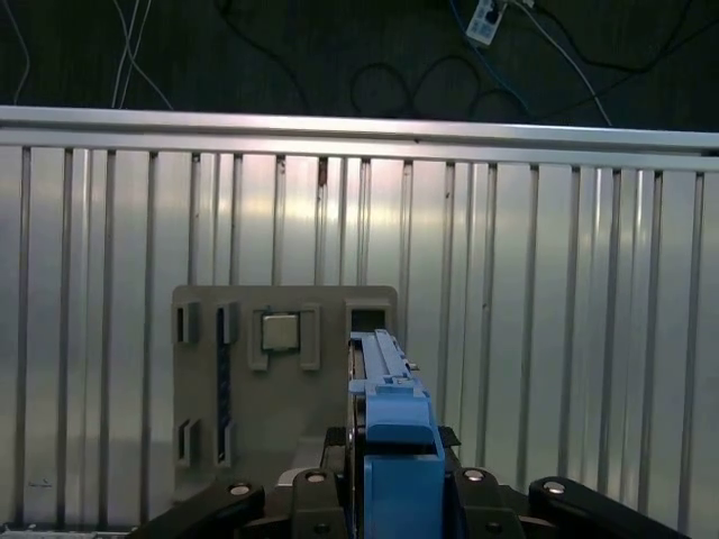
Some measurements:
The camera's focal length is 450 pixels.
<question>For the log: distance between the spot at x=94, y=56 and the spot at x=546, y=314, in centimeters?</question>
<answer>~141.4 cm</answer>
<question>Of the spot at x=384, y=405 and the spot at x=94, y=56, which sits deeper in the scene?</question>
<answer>the spot at x=94, y=56</answer>
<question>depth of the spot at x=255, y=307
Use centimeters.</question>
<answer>~40.2 cm</answer>
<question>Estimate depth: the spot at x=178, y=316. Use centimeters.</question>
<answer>~38.8 cm</answer>
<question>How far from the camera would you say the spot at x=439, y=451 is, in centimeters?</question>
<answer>~12.1 cm</answer>
